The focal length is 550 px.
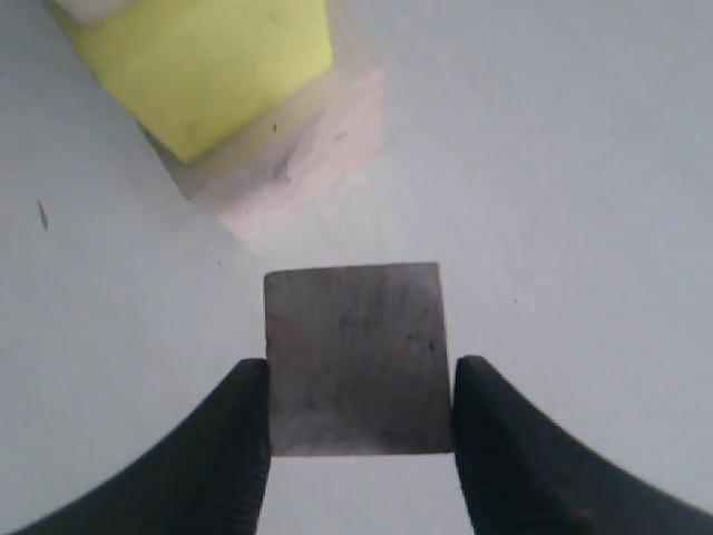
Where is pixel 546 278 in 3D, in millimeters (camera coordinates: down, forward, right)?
(15, 250, 87)

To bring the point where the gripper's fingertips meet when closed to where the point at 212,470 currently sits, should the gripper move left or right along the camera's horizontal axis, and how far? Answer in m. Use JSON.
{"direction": "left", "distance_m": 0.022}

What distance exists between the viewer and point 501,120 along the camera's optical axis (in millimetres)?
262

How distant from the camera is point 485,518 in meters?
0.10

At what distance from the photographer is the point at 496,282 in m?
0.25

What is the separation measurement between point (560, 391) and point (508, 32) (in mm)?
169

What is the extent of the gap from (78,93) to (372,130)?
0.15m

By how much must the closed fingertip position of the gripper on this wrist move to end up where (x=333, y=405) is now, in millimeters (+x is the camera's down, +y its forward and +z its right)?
(-1, -8, -6)

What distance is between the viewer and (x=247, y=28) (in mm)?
140

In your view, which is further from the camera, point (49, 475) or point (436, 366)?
point (49, 475)

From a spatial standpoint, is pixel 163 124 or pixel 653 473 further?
pixel 653 473

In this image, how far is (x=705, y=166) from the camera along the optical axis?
0.25 m

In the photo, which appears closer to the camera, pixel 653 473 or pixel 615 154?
pixel 653 473

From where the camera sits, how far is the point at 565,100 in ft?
0.86

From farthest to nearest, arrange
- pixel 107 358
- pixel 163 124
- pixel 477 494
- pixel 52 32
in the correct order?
pixel 52 32 > pixel 107 358 > pixel 163 124 > pixel 477 494

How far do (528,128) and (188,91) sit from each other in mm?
170

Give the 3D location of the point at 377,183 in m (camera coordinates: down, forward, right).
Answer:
(-0.030, 0.261, 0.011)

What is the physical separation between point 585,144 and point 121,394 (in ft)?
0.80

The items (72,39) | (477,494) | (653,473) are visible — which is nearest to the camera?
(477,494)

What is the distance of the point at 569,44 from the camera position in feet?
0.87

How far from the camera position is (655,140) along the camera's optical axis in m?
0.26

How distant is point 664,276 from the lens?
0.812ft

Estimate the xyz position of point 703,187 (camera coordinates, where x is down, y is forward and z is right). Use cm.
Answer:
(-2.6, 25.3, 15.9)

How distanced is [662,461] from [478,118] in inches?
6.72

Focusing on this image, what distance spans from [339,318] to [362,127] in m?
0.12

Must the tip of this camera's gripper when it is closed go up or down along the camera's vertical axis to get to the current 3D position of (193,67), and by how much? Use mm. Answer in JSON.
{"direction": "up", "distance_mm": 79}

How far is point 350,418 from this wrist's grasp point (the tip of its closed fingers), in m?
0.009
